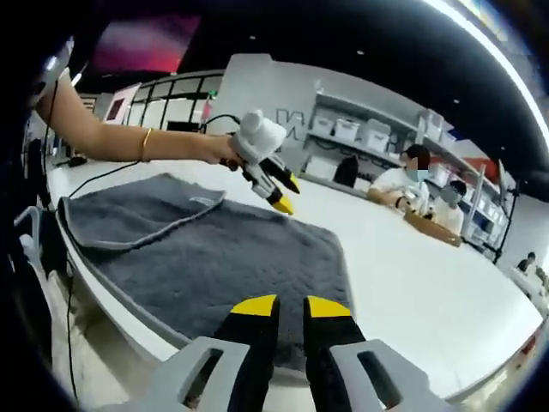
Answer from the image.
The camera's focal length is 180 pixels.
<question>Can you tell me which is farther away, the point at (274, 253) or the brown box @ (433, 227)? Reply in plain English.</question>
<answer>Between the brown box @ (433, 227) and the point at (274, 253), the one that lies farther from the camera is the brown box @ (433, 227).</answer>
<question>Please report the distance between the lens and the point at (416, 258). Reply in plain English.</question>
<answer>The distance between the lens and the point at (416, 258) is 36.3 cm.</answer>
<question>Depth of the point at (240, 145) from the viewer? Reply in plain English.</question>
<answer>The distance from the camera to the point at (240, 145) comes out to 27.0 cm.</answer>
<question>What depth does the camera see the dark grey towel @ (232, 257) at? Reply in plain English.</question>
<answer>The photo places the dark grey towel @ (232, 257) at a depth of 20.6 cm.</answer>
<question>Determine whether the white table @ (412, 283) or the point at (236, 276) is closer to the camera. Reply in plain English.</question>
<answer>In the depth comparison of the white table @ (412, 283) and the point at (236, 276), the closer one is the point at (236, 276).</answer>
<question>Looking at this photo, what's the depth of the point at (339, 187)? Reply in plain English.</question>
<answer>The depth of the point at (339, 187) is 229.0 cm.</answer>
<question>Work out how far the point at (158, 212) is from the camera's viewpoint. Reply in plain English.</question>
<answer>In camera coordinates, the point at (158, 212) has a depth of 24.6 cm.</answer>
